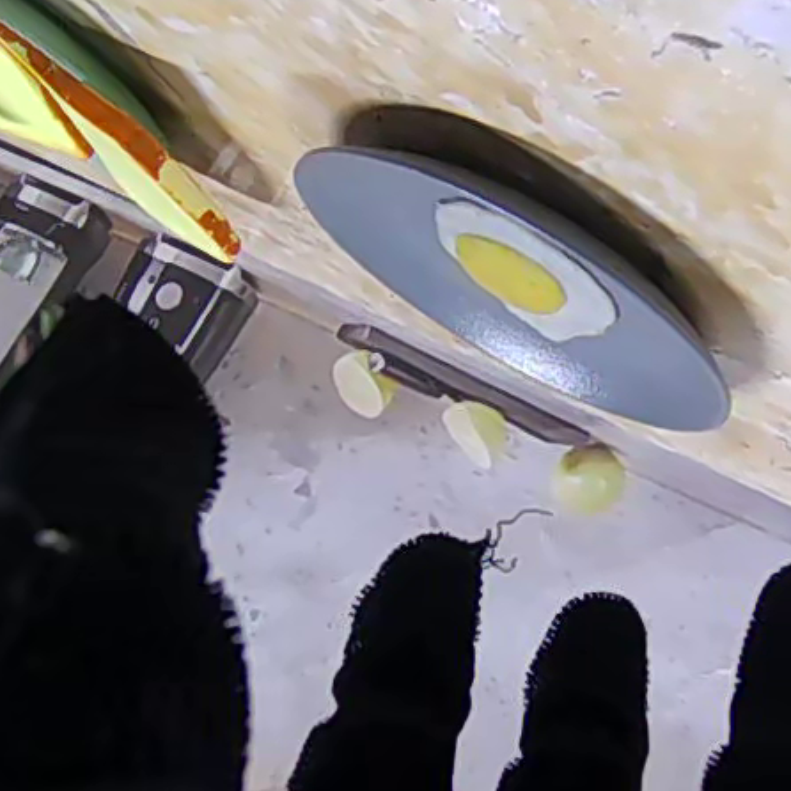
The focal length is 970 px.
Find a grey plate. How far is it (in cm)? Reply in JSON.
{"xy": [603, 375], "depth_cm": 40.6}
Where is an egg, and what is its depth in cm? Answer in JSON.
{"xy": [509, 259], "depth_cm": 35.0}
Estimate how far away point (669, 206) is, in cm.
26.8
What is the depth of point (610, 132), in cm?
24.7
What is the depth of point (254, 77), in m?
0.338
